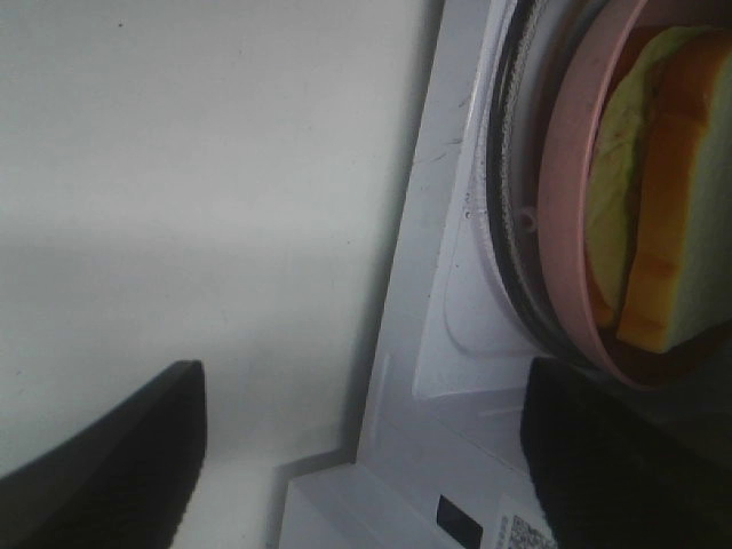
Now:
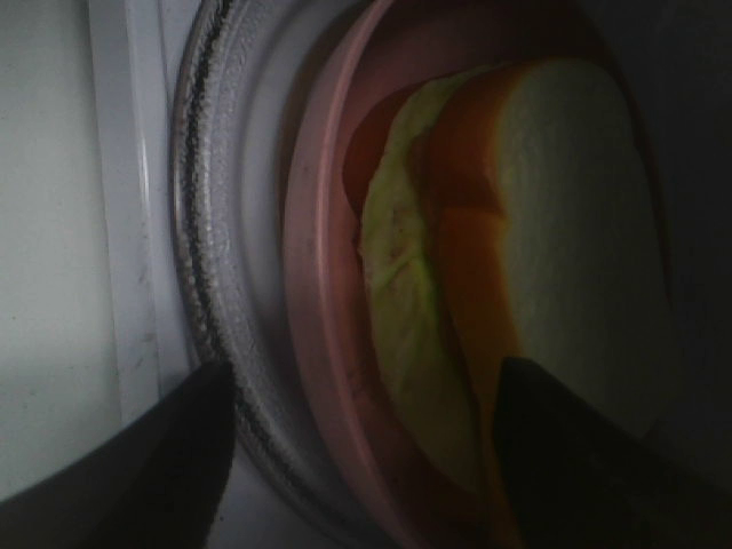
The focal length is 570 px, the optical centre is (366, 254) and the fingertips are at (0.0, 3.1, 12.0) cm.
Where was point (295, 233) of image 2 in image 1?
[574, 98]
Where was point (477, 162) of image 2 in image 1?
[700, 88]
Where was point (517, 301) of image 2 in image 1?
[696, 182]
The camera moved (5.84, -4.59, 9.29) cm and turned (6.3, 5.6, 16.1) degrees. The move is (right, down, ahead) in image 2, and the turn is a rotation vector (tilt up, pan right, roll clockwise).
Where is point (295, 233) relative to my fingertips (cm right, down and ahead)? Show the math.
Match in image 1: (574, 98)
Lens distortion: small
Corrected for the turn = (574, 98) rotated by (-6.3, -5.6, -16.1) degrees = (469, 125)
Disparity in x = 469 - 295 = 174 px
Pixels from centre = 469 - 366 = 103 px
Depth = (focal length * move right - pixels from centre * move ahead) / disparity = (570 * 5.84 - 103 * 9.29) / 174 = (3328.8 - 956.87) / 174 = 2371.93 / 174 = 13.6 cm
Right of the camera = (x - centre x) * depth / focal length = (295 - 366) * 13.6 / 570 = -1.7 cm
Down from the camera = (y - centre y) * depth / focal length = (233 - 254) * 13.6 / 570 = -0.5 cm
Offset = (right, down, depth) - fingertips = (-1.7, -0.5, 13.6) - (0.0, 3.1, 12.0) = (-1.7, -3.6, 1.6) cm
Between the fingers? no
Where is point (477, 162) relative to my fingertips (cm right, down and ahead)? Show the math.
Match in image 1: (700, 88)
Lens distortion: small
Corrected for the turn = (700, 88) rotated by (-6.3, -5.6, -16.1) degrees = (575, 88)
Disparity in x = 575 - 477 = 98 px
Pixels from centre = 575 - 366 = 209 px
Depth = (focal length * move right - pixels from centre * move ahead) / disparity = (570 * 5.84 - 209 * 9.29) / 98 = (3328.8 - 1941.61) / 98 = 1387.19 / 98 = 14.2 cm
Right of the camera = (x - centre x) * depth / focal length = (477 - 366) * 14.2 / 570 = 2.8 cm
Down from the camera = (y - centre y) * depth / focal length = (162 - 254) * 14.2 / 570 = -2.3 cm
Offset = (right, down, depth) - fingertips = (2.8, -2.3, 14.2) - (0.0, 3.1, 12.0) = (2.8, -5.4, 2.2) cm
Between the fingers? no
